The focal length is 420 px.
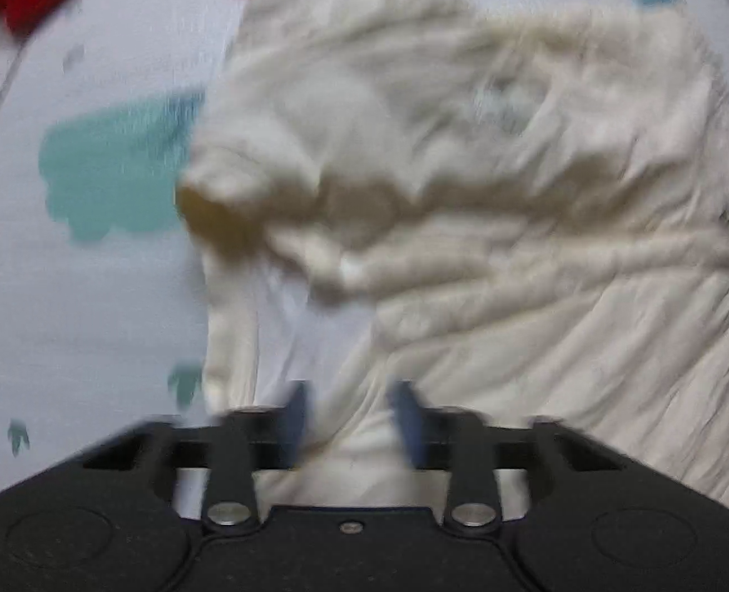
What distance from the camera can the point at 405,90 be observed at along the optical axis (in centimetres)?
16.1

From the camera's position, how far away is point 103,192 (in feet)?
0.660

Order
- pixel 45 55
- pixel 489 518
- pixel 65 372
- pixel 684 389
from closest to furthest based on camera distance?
pixel 489 518 < pixel 684 389 < pixel 65 372 < pixel 45 55

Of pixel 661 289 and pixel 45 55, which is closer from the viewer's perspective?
pixel 661 289

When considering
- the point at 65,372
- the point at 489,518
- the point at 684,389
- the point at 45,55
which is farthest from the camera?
the point at 45,55

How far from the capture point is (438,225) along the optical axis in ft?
0.548

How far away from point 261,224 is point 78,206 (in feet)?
0.444

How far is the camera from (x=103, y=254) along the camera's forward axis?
0.638 feet

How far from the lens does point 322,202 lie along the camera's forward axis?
0.164 m

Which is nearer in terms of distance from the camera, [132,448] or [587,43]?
[132,448]

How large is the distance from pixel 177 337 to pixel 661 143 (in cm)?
25.9

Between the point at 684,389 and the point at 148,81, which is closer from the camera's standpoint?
the point at 684,389

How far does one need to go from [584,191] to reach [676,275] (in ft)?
0.203

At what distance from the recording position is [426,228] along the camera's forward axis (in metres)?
0.167

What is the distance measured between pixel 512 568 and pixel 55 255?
0.264 metres

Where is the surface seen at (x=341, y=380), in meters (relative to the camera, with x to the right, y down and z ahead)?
(-0.009, 0.034, 0.164)

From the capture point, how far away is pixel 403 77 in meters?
0.161

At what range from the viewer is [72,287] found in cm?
19.3

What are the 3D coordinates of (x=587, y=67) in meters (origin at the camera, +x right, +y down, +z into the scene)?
(0.118, -0.120, 0.170)

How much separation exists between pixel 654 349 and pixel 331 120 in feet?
0.575

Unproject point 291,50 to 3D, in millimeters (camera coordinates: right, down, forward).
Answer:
(-34, -116, 170)

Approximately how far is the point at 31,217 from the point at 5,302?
2.36 inches

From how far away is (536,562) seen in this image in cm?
4.8
